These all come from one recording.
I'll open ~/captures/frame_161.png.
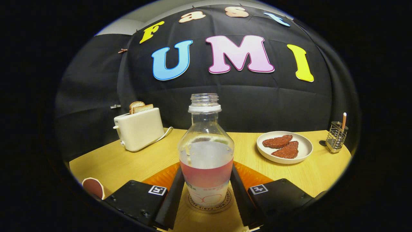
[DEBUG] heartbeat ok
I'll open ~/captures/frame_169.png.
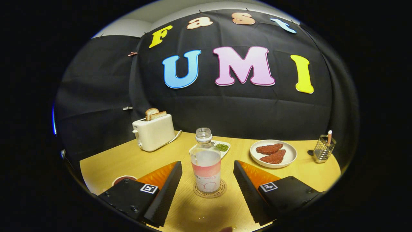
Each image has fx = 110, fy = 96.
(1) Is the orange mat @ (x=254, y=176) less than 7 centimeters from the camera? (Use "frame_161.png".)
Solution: Nope.
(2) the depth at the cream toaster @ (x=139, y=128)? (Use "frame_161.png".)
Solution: The cream toaster @ (x=139, y=128) sits about 35.5 centimeters away.
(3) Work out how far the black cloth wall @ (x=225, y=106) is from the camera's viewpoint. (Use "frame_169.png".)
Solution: Its depth is about 56.5 centimeters.
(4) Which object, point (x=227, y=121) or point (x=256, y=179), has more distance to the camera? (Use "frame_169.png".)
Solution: Probably point (x=227, y=121).
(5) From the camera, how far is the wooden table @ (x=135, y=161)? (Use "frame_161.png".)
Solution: Roughly 27.9 centimeters from the viewpoint.
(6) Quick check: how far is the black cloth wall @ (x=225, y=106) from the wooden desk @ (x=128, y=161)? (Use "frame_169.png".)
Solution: Roughly 59.1 centimeters.
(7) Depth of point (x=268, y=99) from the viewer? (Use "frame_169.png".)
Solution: 47.5 centimeters.
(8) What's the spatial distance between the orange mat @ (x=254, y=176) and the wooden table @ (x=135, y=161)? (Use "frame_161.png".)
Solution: Best guess: 37.4 centimeters.
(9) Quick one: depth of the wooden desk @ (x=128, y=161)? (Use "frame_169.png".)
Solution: The camera is 34.6 centimeters from the wooden desk @ (x=128, y=161).
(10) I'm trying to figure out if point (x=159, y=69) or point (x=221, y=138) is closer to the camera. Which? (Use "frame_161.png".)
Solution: Point (x=221, y=138) is in front.
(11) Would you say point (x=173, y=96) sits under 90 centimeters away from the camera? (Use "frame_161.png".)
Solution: Yep.
